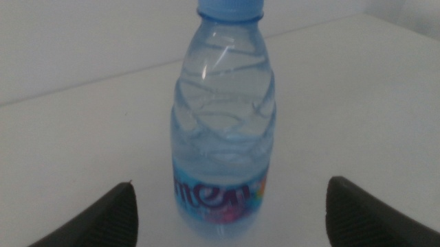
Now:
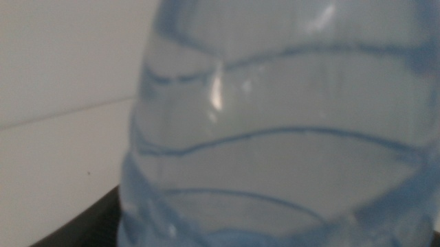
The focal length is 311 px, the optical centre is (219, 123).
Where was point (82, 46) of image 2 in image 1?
[110, 28]
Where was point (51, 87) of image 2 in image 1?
[91, 57]
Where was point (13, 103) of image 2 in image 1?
[66, 68]
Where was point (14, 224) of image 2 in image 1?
[83, 137]
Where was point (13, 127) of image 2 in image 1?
[66, 84]
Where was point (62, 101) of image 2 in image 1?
[98, 67]
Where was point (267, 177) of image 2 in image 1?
[235, 112]
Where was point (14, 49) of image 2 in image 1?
[68, 31]
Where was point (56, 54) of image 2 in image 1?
[94, 34]
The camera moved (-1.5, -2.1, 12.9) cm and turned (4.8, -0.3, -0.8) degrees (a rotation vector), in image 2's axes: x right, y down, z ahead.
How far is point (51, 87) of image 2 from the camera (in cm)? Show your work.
Same point in image 1: (91, 57)
Lens distortion: small
Without the rotation = (91, 57) rotated by (-4.8, 0.3, 0.8) degrees = (95, 82)
Parallax in x = 95 − 51 = 44 px
Pixels from centre = 95 − 219 = -124 px
Depth = (focal length × move right − pixels from centre × move ahead) / parallax = (311 × (-1.5) − (-124) × 12.9) / 44 = (-466.5 − (-1599.6)) / 44 = 1133.1 / 44 = 25.8 cm
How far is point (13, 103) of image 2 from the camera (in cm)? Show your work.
Same point in image 1: (66, 68)
Lens distortion: small
Without the rotation = (66, 68) rotated by (-4.8, 0.3, 0.8) degrees = (70, 93)
Parallax in x = 70 − 13 = 57 px
Pixels from centre = 70 − 219 = -149 px
Depth = (focal length × move right − pixels from centre × move ahead) / parallax = (311 × (-1.5) − (-149) × 12.9) / 57 = (-466.5 − (-1922.1)) / 57 = 1455.6 / 57 = 25.5 cm
